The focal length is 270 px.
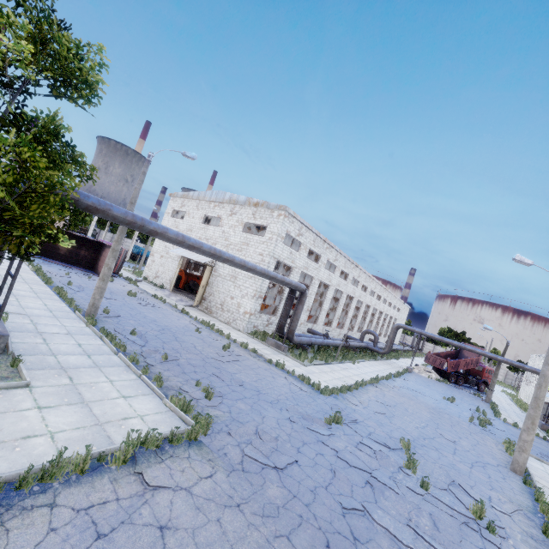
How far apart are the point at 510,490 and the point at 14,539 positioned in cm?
1544

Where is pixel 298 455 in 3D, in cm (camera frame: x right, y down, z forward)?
(73, 540, 820)

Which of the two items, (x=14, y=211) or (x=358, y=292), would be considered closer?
(x=14, y=211)

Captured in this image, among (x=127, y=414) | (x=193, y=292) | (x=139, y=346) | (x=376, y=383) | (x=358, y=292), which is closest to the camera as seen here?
(x=127, y=414)

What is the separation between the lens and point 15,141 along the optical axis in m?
4.94

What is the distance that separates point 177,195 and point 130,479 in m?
32.6

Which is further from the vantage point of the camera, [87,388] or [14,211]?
[87,388]

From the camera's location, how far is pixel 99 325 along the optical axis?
13188mm

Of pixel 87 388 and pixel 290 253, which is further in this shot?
pixel 290 253

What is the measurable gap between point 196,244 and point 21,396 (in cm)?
764

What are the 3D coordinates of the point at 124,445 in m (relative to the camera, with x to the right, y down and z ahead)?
(-3.22, 3.68, 5.91)

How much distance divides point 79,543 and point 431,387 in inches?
1264

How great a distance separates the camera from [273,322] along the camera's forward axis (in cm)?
2644

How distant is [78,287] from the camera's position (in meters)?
19.0

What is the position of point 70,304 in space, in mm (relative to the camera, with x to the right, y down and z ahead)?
(-10582, 1582, 14258)

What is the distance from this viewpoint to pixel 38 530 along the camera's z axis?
4.02 m

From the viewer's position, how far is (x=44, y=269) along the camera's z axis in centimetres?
2080

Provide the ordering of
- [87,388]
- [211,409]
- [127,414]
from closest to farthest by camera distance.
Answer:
[127,414] → [87,388] → [211,409]

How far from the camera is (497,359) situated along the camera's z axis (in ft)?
95.3

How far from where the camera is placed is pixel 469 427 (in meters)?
17.9

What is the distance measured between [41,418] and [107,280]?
9.00 meters

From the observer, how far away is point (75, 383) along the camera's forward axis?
26.0 feet

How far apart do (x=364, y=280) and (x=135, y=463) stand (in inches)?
1602
